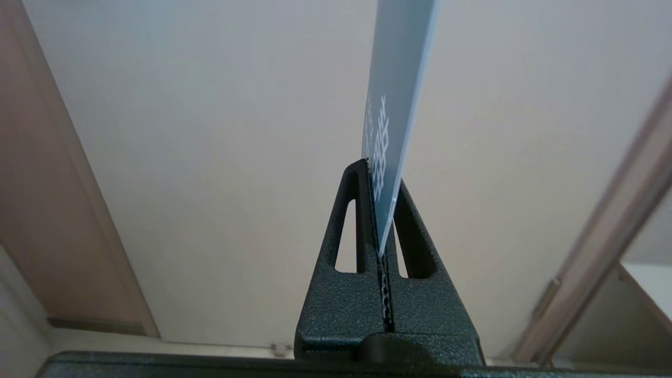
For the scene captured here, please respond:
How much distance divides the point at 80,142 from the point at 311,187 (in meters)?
0.39

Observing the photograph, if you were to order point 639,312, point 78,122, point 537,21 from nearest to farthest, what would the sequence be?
point 537,21, point 78,122, point 639,312

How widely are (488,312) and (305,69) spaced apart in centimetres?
65.5

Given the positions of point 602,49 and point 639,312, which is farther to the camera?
point 639,312

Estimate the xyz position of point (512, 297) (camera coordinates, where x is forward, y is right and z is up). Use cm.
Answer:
(73.3, 38.3, -23.4)

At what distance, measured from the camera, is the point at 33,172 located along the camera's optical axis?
0.64 metres

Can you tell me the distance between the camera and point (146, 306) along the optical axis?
81.3 cm

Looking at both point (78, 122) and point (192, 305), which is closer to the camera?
point (78, 122)

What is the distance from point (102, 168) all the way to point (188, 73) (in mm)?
255

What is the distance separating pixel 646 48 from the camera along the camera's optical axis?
0.45 m

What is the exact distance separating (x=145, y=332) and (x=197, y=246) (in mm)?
434

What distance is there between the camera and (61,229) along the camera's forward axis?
0.72m

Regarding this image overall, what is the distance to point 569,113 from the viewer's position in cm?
49.8

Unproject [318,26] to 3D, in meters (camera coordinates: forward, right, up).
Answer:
(0.448, -0.023, 0.217)

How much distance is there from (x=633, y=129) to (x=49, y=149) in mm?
975

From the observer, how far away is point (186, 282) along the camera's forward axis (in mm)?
750

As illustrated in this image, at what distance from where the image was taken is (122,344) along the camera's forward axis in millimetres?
905

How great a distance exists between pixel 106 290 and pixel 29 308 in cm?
23.4

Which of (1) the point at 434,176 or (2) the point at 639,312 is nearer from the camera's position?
(1) the point at 434,176

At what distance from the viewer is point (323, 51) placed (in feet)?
1.53

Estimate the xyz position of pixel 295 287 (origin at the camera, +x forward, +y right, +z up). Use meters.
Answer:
(0.742, -0.089, -0.213)

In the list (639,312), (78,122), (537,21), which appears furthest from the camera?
(639,312)

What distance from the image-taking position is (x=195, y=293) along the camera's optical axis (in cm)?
77.0
